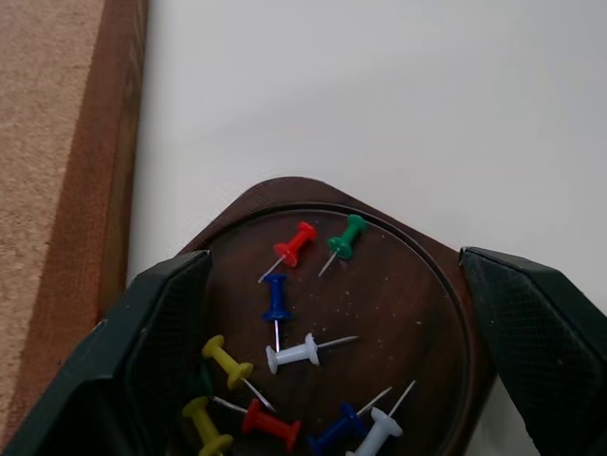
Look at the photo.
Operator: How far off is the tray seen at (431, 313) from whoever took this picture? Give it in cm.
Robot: 10.3 centimetres
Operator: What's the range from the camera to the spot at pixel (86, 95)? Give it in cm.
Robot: 16.3 centimetres
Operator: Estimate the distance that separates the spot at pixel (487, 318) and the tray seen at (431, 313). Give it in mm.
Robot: 16 millimetres
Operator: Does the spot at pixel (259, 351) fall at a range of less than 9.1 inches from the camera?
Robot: Yes
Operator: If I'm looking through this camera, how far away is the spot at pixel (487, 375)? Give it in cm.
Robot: 9.3 centimetres
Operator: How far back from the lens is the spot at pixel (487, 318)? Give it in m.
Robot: 0.089 metres
